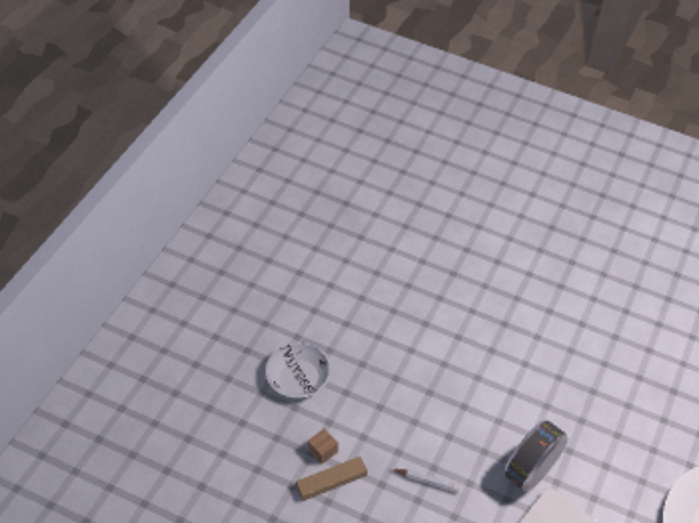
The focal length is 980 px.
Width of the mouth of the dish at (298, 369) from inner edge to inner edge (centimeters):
8 cm
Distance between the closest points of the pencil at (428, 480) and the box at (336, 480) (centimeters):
3 cm
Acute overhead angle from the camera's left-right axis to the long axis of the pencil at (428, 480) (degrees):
19°
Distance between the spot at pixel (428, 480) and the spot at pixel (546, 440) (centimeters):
15 cm
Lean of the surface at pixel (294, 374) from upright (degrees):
89°
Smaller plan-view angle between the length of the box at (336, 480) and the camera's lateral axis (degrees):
23°
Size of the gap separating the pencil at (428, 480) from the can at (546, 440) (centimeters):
6 cm
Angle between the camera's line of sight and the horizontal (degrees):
52°
